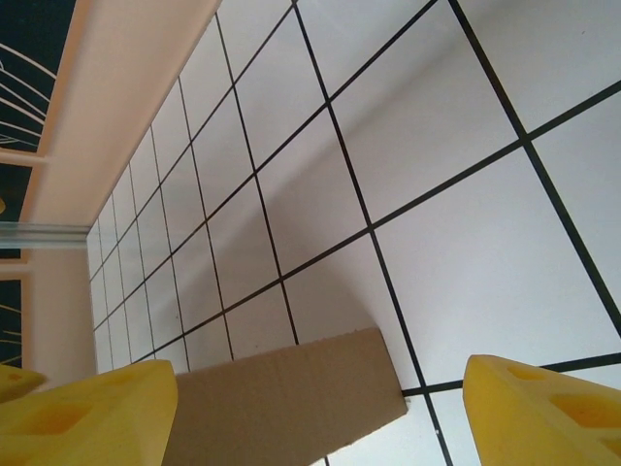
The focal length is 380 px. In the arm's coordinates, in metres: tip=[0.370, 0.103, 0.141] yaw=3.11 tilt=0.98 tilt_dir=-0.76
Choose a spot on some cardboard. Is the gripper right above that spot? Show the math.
Cardboard: pixel (289, 405)
Spot straight below the gripper: (522, 328)
Offset right in the picture ≈ -0.076 m
Offset up in the picture ≈ -0.034 m
Picture right, in the arm's axes = (cos(yaw), sin(yaw)) = (cos(3.11), sin(3.11)) = (-1.000, 0.032)
Picture up, in the arm's axes = (-sin(yaw), cos(yaw)) = (-0.032, -1.000)
Move = offset right * picture right + offset up * picture up = -0.076 * (-1.000, 0.032) + (-0.034) * (-0.032, -1.000) = (0.077, 0.032) m
Goal = tip + move = (0.370, 0.103) + (0.077, 0.032) = (0.447, 0.135) m
Length of the move = sqrt(0.077^2 + 0.032^2) = 0.083 m
Lined up (within 0.02 m)? 0.083 >= 0.02, so no
